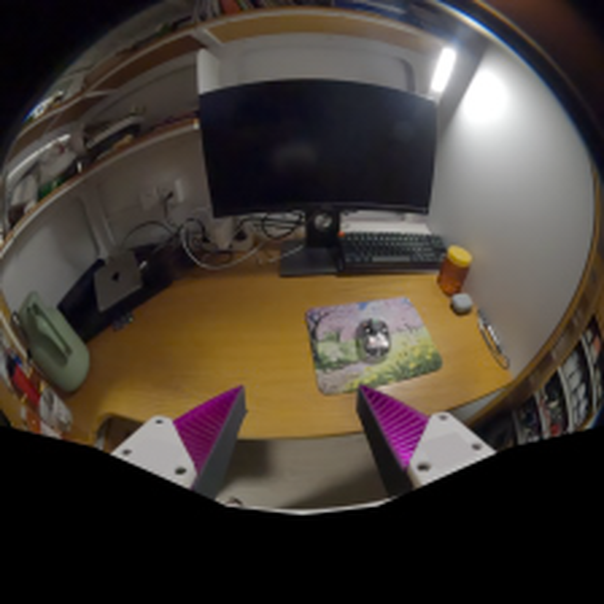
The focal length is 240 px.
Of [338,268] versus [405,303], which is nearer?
[405,303]

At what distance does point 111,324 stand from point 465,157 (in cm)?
111.6

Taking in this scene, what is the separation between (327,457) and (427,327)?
868mm

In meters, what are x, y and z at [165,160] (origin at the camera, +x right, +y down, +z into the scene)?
(-0.472, -0.487, 0.600)

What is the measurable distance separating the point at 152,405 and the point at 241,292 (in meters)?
0.36

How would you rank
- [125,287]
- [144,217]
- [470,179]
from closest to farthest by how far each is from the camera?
[470,179]
[125,287]
[144,217]

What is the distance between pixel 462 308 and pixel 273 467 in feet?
3.48

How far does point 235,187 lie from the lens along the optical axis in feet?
1.59

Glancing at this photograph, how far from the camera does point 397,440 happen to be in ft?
0.28

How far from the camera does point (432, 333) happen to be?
1.600 feet

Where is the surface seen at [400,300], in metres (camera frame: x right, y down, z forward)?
(0.247, -0.001, 0.561)

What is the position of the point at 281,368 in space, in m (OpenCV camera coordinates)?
(-0.040, 0.129, 0.444)

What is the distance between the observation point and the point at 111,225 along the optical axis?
0.72m

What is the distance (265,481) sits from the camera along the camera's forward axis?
0.88 metres

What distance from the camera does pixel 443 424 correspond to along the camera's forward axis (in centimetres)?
8.6

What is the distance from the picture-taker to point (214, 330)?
513 mm

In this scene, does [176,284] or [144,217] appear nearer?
[176,284]

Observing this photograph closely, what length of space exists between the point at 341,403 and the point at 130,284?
2.153 feet

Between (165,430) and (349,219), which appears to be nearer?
(165,430)

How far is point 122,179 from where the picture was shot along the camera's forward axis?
1.976ft

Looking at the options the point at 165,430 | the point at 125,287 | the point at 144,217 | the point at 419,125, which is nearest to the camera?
the point at 165,430

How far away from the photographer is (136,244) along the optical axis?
810 mm

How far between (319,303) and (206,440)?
0.49 metres
